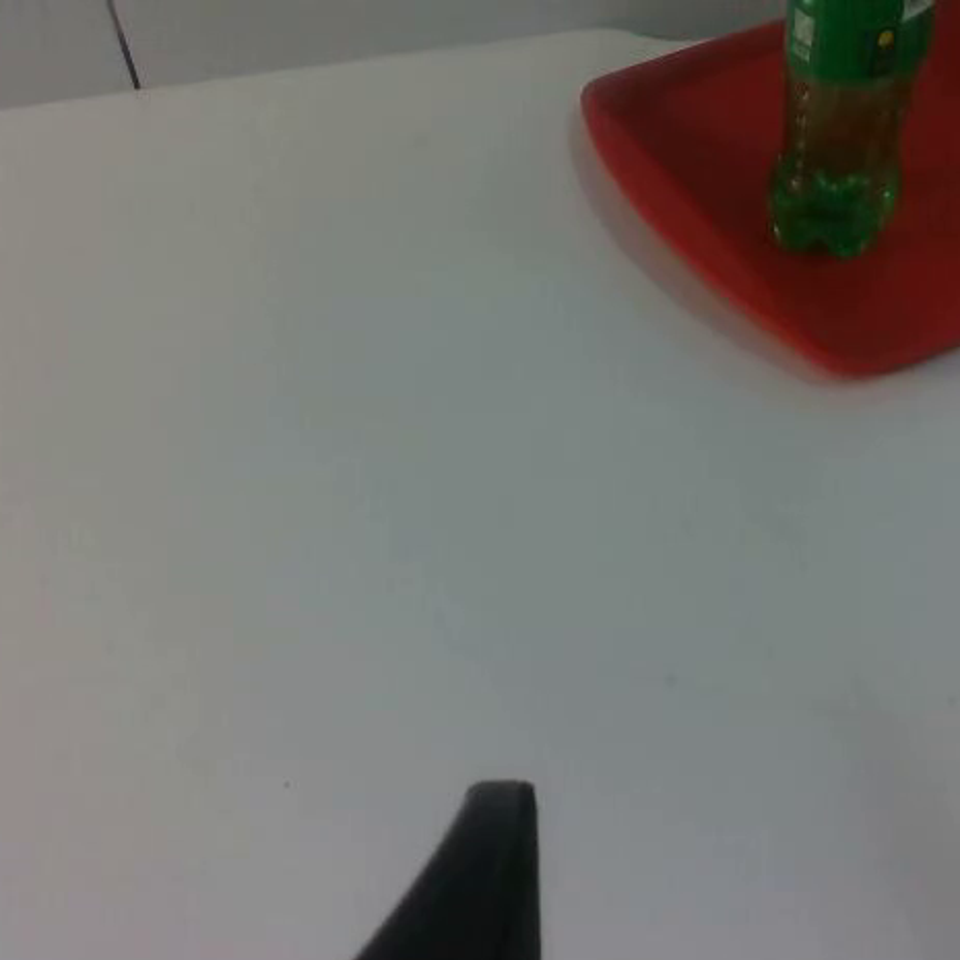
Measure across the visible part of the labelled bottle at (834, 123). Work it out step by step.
Physical size ~ 5.2 cm
Edge pixels: (784, 119), (901, 130)
Size in the image = sqrt((901 - 784)**2 + (130 - 119)**2) = 118 px
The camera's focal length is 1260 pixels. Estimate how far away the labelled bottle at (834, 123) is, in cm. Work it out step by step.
Depth = focal length * physical size / size in the image = 1260 * 5.2 / 118 = 55.5 cm
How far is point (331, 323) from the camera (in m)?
0.596
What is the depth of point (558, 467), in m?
0.534
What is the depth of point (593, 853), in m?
0.423
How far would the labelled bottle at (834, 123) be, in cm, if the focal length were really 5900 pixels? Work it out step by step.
Depth = focal length * physical size / size in the image = 5900 * 5.2 / 118 = 260.0 cm
